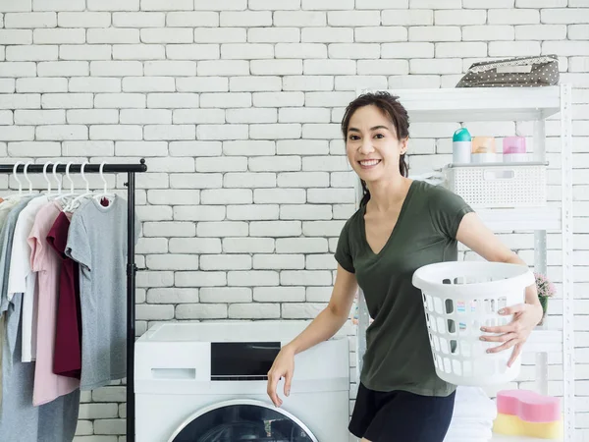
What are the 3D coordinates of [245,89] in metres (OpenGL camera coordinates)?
(-0.23, 0.62, -2.50)

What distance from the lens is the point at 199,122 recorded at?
2510mm

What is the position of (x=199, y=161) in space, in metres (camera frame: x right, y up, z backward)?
(-0.45, 0.28, -2.52)

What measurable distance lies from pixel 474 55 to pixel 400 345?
1581mm

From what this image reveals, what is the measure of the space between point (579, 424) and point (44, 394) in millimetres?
2354

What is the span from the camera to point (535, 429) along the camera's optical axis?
196cm

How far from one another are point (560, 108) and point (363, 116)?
82 cm

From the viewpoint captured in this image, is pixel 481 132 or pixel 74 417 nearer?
pixel 74 417

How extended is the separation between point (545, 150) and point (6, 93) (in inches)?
98.7

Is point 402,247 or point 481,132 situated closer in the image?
point 402,247

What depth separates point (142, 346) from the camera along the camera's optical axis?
6.30 feet

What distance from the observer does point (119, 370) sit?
2.07m

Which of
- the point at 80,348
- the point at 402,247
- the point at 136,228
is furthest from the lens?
the point at 136,228

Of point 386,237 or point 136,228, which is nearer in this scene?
point 386,237

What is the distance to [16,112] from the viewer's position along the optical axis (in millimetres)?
2523

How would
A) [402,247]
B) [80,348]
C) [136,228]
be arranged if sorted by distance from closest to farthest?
1. [402,247]
2. [80,348]
3. [136,228]

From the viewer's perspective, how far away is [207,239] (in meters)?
2.53

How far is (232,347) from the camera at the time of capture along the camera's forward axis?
6.30 feet

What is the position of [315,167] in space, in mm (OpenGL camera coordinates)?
(101, 256, -2508)

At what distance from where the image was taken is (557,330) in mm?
1910

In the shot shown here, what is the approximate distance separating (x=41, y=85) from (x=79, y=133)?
0.95ft

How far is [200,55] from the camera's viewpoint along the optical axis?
2.50m

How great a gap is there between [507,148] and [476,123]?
0.52 meters
